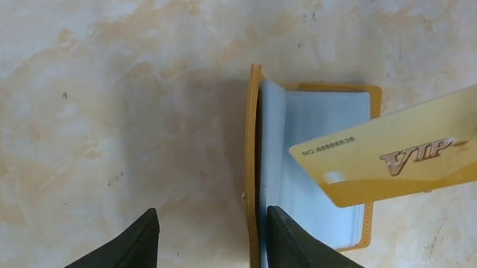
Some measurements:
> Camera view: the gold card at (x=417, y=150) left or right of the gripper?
right
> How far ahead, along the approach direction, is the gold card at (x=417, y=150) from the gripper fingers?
approx. 0.02 m
